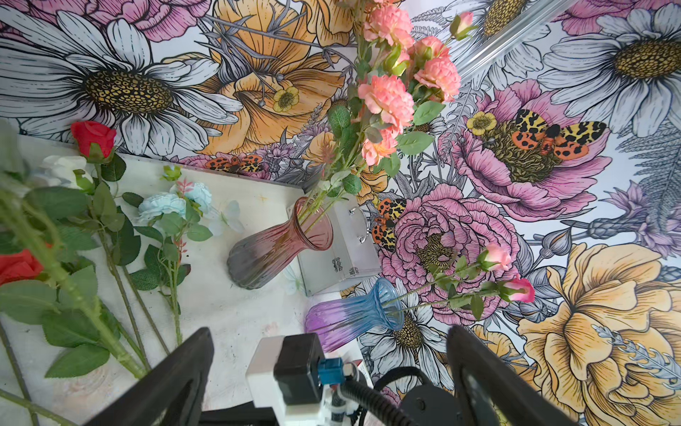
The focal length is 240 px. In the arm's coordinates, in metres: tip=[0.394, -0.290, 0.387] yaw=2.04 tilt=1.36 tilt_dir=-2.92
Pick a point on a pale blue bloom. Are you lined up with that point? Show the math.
Pale blue bloom: pixel (161, 203)
Going straight down, the gripper lands at: (83, 418)
Error right in the image ≈ -0.057 m, ignoring height (the point only appears right of the landing spot because of the viewpoint)
Error up in the image ≈ 0.252 m
Image right, in the arm's axes = (cos(yaw), sin(yaw)) = (cos(2.04), sin(2.04)) = (-0.452, 0.892)
Image up, in the arm's axes = (-sin(yaw), cos(yaw)) = (-0.892, -0.452)
Move = error right * image right + error up * image up = -0.057 * (-0.452, 0.892) + 0.252 * (-0.892, -0.452) = (-0.199, -0.165) m
Goal = tip + move = (0.394, -0.290) + (-0.199, -0.165) = (0.195, -0.455) m
Distance to move = sqrt((-0.199)^2 + (-0.165)^2) = 0.259 m
Lined up (within 0.02 m)? 0.259 >= 0.02, so no
